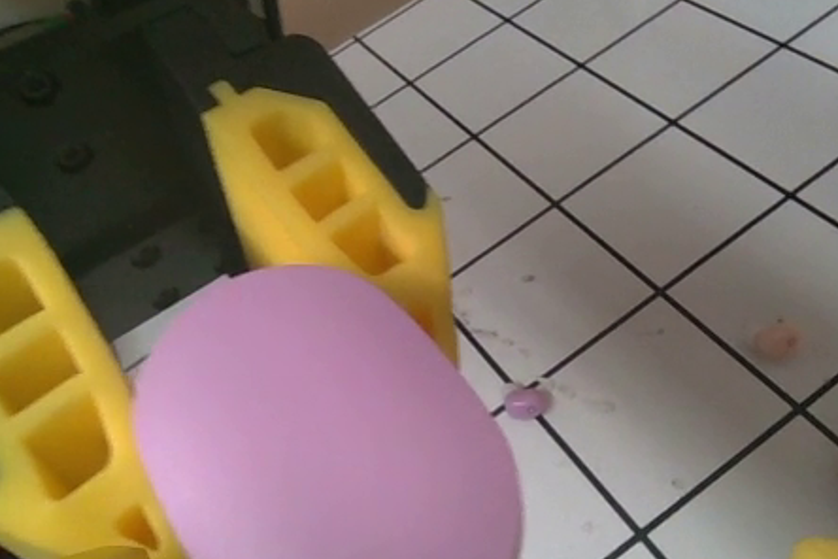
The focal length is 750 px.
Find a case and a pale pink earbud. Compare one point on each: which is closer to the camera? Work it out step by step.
Case: at (321, 471), depth ≈ 8.7 cm
Pale pink earbud: at (774, 340), depth ≈ 37.6 cm
Depths: 8.7 < 37.6
Closer: case
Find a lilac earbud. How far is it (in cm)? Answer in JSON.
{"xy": [525, 403], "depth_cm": 39.5}
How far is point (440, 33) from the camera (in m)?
0.64
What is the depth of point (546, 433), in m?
0.39
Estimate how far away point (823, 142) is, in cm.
45.4
